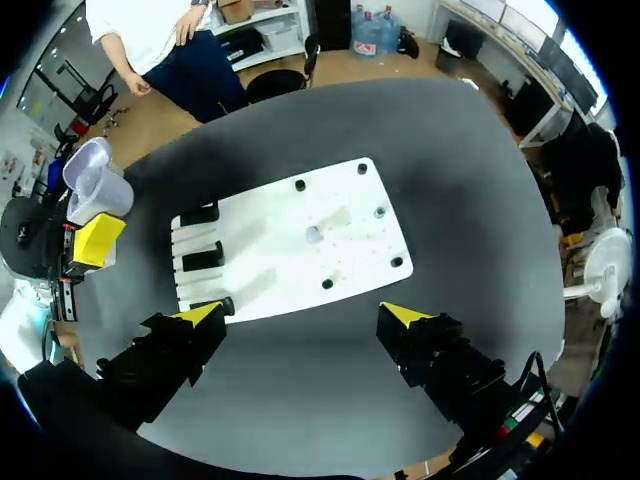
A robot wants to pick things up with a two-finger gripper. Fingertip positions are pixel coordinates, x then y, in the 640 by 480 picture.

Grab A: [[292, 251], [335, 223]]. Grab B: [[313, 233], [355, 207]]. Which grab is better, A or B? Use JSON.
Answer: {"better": "A", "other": "finger_hits_object"}

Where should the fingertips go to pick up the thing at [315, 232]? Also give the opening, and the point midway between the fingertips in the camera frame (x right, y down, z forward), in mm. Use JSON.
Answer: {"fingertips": [[301, 247], [327, 230]], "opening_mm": 34, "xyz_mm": [7, 6, 234]}

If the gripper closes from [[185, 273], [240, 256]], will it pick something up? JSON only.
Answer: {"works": true}

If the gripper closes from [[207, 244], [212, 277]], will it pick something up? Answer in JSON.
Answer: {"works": true}

